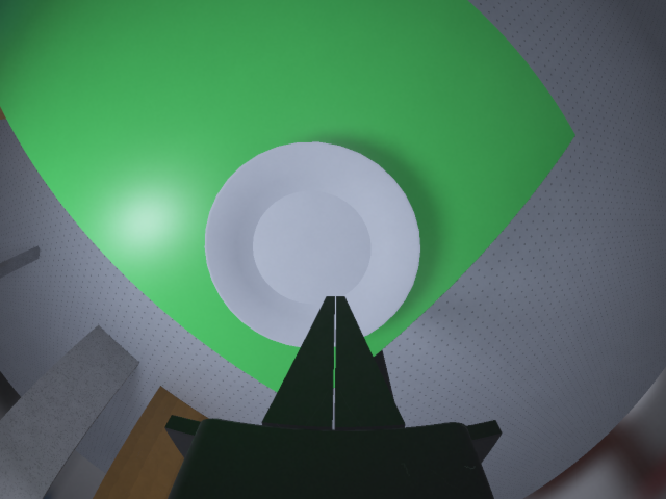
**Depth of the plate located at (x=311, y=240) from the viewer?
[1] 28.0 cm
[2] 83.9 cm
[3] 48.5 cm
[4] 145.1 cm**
1

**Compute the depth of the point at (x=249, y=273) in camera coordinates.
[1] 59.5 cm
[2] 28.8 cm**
2

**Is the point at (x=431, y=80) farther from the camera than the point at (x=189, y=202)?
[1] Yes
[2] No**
2

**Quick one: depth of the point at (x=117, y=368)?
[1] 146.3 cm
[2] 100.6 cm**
2

